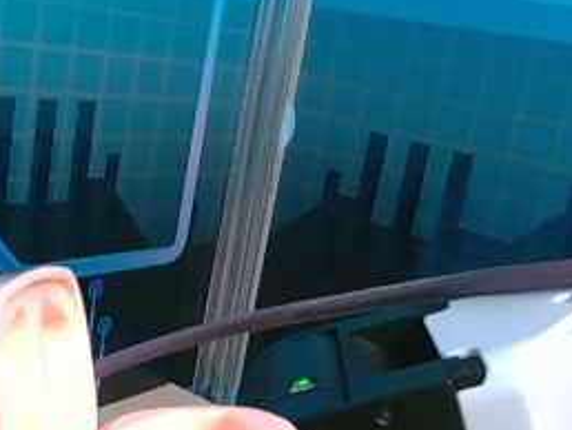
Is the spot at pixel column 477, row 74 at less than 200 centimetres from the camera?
yes
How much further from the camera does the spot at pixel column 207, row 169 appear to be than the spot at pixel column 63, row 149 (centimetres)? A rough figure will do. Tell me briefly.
Something like 16 centimetres.
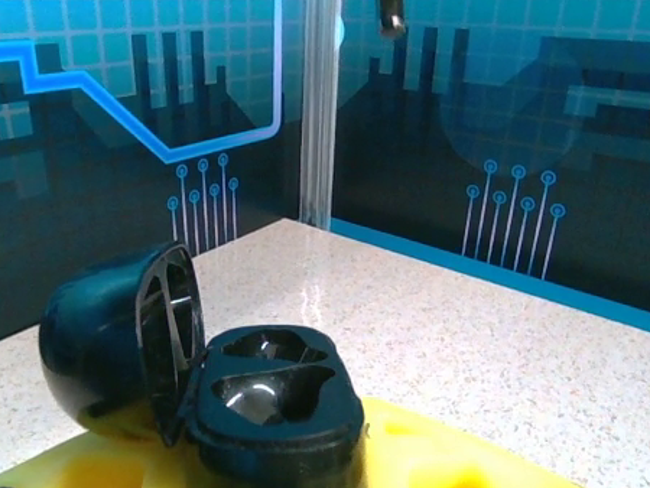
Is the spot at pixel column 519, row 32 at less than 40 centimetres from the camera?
no
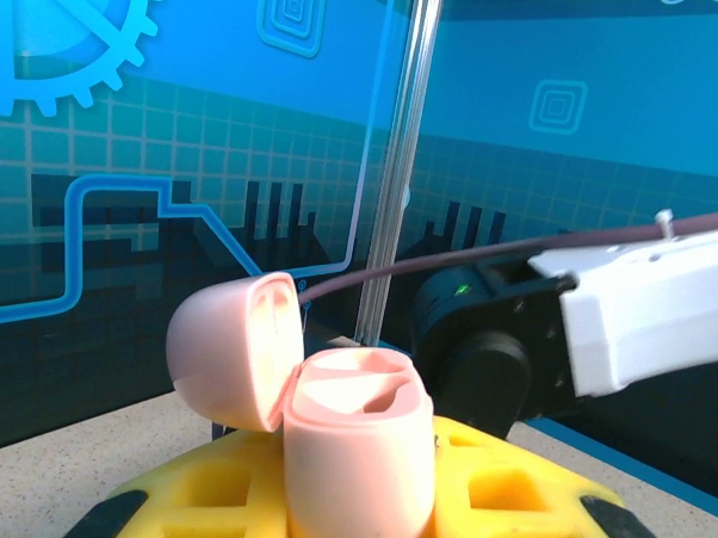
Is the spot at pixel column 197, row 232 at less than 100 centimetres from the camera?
yes
